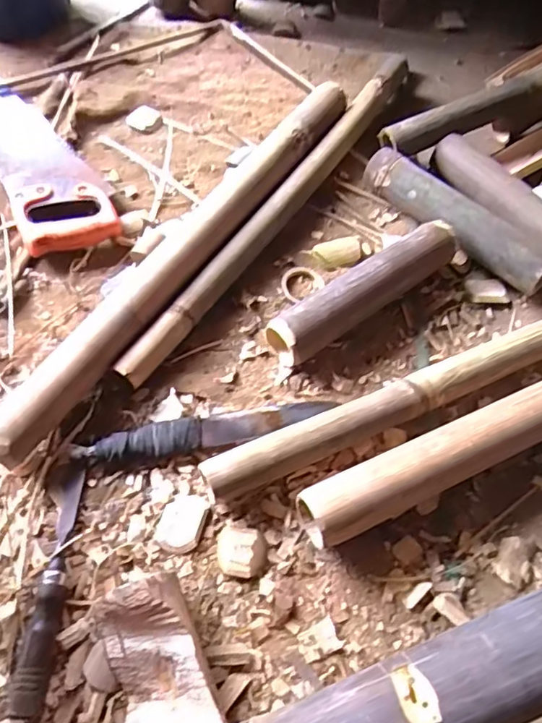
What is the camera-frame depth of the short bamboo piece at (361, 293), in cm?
64.4
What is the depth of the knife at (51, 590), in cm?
49.1
